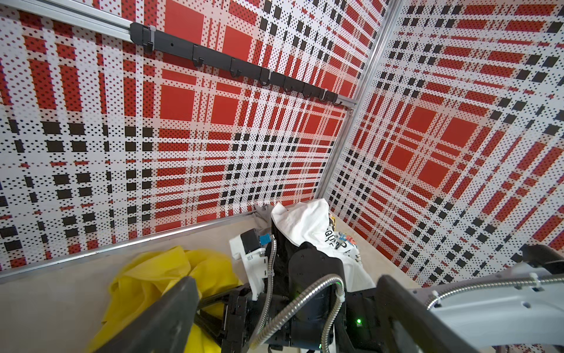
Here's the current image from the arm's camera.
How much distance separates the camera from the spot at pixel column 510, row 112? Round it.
21 inches

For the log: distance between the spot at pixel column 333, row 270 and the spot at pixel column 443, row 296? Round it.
5 inches

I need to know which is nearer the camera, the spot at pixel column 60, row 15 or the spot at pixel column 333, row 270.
the spot at pixel column 333, row 270

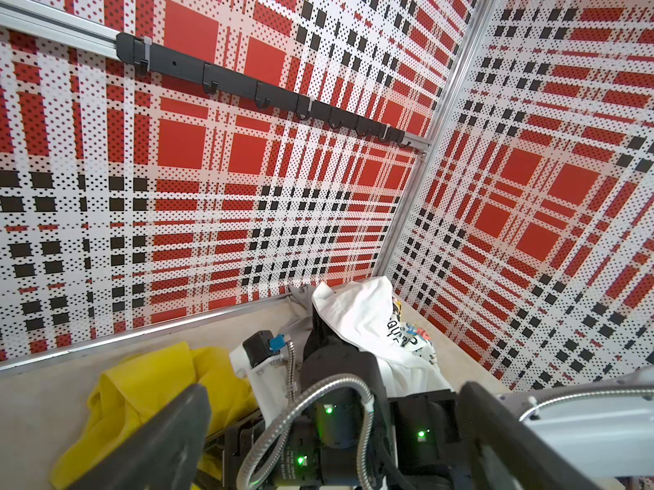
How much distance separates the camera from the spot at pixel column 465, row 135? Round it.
31 inches

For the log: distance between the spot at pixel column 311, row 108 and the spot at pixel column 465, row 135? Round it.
20 inches

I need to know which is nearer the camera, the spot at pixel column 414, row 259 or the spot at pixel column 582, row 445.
the spot at pixel column 582, row 445

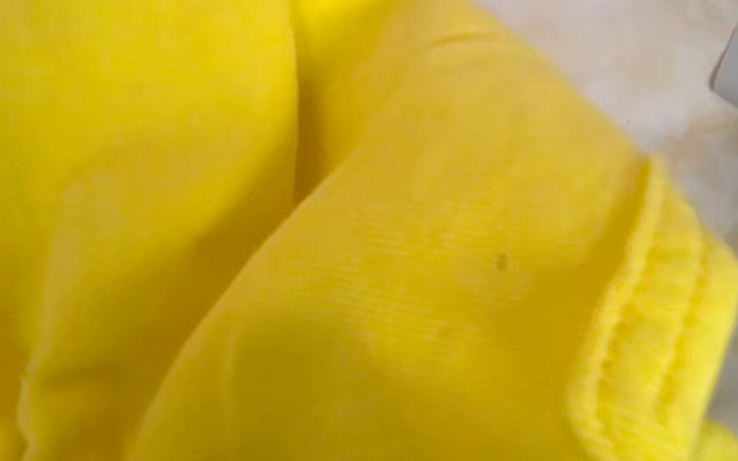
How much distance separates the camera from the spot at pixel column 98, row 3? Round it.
6 inches

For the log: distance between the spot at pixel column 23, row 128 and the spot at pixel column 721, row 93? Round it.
9 inches

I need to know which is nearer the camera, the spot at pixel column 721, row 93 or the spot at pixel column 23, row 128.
the spot at pixel column 23, row 128

